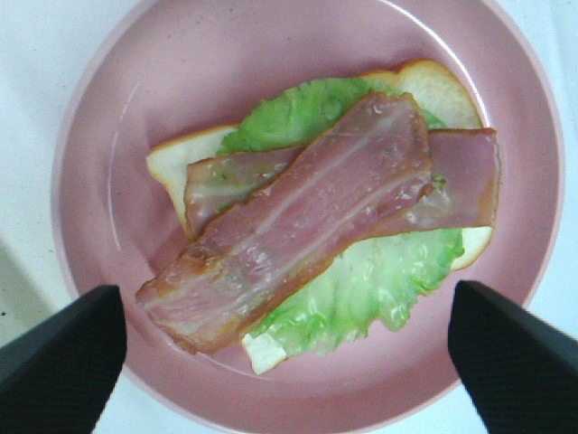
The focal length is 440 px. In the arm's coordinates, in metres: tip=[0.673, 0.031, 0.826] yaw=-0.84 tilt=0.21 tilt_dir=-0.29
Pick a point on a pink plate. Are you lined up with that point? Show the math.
Pink plate: pixel (183, 67)
Spot straight below the gripper: (259, 242)
Error right in the picture: about -0.028 m
Error up in the picture: about 0.065 m
Picture right, in the arm's axes = (cos(yaw), sin(yaw)) = (cos(-0.84), sin(-0.84)) = (0.667, -0.745)
Picture up, in the arm's axes = (-sin(yaw), cos(yaw)) = (0.745, 0.667)
Move = error right * picture right + error up * picture up = -0.028 * (0.667, -0.745) + 0.065 * (0.745, 0.667) = (0.030, 0.064) m
New position = tip + move = (0.673, 0.031) + (0.030, 0.064) = (0.703, 0.095) m
Length of the move = sqrt(0.030^2 + 0.064^2) = 0.071 m
Lined up (within 0.02 m)? 0.071 >= 0.02, so no
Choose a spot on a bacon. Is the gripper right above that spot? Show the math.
Bacon: pixel (364, 172)
Spot straight below the gripper: (259, 242)
Error right in the picture: about 0.042 m
Error up in the picture: about 0.027 m
Picture right, in the arm's axes = (cos(yaw), sin(yaw)) = (cos(-0.84), sin(-0.84)) = (0.667, -0.745)
Picture up, in the arm's axes = (-sin(yaw), cos(yaw)) = (0.745, 0.667)
Move = error right * picture right + error up * picture up = 0.042 * (0.667, -0.745) + 0.027 * (0.745, 0.667) = (0.048, -0.013) m
New position = tip + move = (0.673, 0.031) + (0.048, -0.013) = (0.721, 0.018) m
Length of the move = sqrt(0.048^2 + (-0.013)^2) = 0.050 m
Lined up (within 0.02 m)? 0.050 >= 0.02, so no
